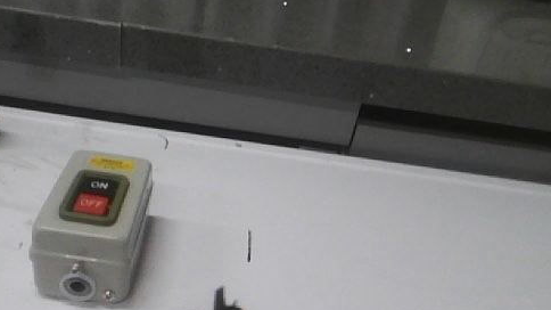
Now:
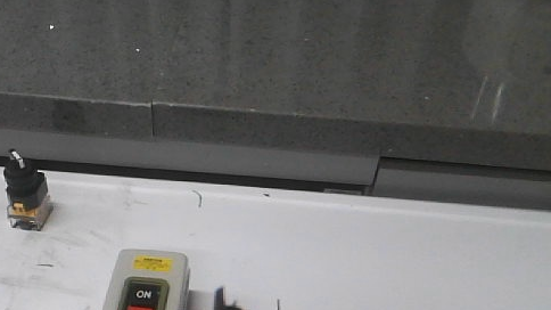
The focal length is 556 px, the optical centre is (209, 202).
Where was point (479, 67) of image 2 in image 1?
[458, 37]
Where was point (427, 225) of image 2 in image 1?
[407, 181]
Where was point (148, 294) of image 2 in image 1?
[104, 185]
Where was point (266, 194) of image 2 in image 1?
[238, 145]
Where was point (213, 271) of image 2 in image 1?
[178, 202]
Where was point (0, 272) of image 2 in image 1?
out of view
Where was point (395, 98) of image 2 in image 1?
[377, 47]
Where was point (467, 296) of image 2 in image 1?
[452, 241]
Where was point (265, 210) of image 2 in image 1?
[237, 156]
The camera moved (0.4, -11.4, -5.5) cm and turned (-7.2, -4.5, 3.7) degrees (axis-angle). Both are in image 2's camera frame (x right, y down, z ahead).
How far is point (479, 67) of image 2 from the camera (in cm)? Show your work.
Match in image 1: (458, 37)
Lens distortion: small
Without the rotation = (458, 37) rotated by (7.2, 4.5, -3.7) degrees = (512, -70)
Parallax in y = -70 − 67 = -137 px
Pixels from centre = -70 − 202 = -272 px
Depth = (focal length × move down − pixels from centre × move ahead) ÷ parallax = (556 × (-11.4) − (-272) × (-5.5)) ÷ (-137) = (-6338.4 − 1496) ÷ (-137) = -7834.4 ÷ (-137) = 57.2 cm
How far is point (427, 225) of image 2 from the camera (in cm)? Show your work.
Match in image 1: (407, 181)
Lens distortion: small
Without the rotation = (407, 181) rotated by (7.2, 4.5, -3.7) degrees = (457, 94)
Parallax in y = 94 − 225 = -131 px
Pixels from centre = 94 − 202 = -108 px
Depth = (focal length × move down − pixels from centre × move ahead) ÷ parallax = (556 × (-11.4) − (-108) × (-5.5)) ÷ (-131) = (-6338.4 − 594) ÷ (-131) = -6932.4 ÷ (-131) = 52.9 cm
